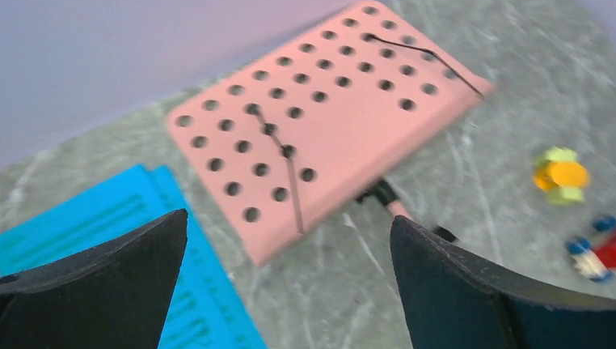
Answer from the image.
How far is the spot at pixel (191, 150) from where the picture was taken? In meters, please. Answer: About 0.468 m from the camera.
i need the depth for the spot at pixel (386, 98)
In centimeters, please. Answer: 49.0 cm or so.
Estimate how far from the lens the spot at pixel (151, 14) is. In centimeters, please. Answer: About 37.9 cm.
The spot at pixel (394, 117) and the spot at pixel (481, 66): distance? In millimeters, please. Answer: 236 mm
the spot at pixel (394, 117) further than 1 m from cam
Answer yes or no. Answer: no
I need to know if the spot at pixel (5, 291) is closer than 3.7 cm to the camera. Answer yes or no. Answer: no
